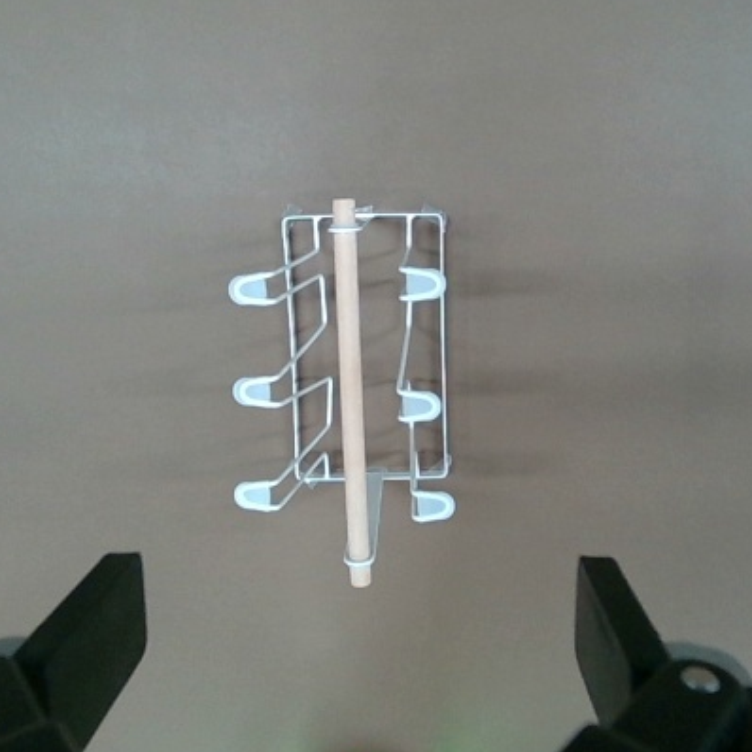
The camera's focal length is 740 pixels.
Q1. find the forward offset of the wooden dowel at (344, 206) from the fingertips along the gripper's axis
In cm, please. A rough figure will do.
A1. about 28 cm

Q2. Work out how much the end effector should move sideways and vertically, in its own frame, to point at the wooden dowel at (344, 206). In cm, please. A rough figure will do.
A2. 3 cm to the left, 11 cm up

